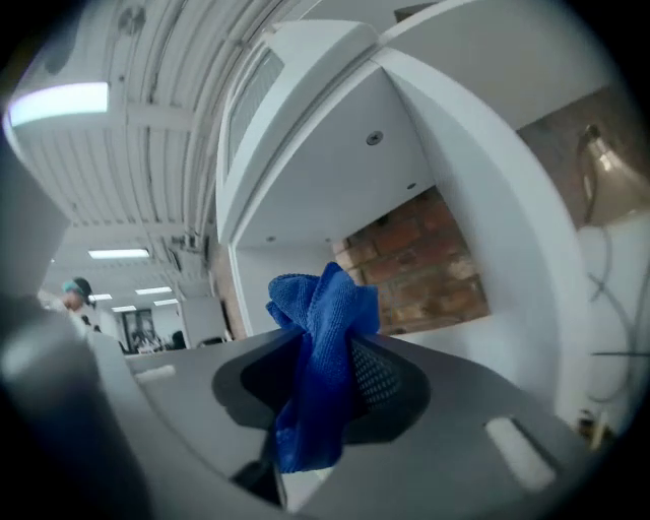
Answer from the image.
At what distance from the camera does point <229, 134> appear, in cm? 23.3
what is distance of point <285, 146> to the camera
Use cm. 11.0
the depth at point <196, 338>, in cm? 144.8
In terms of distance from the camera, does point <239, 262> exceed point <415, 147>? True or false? True.
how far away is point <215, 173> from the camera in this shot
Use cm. 125.1
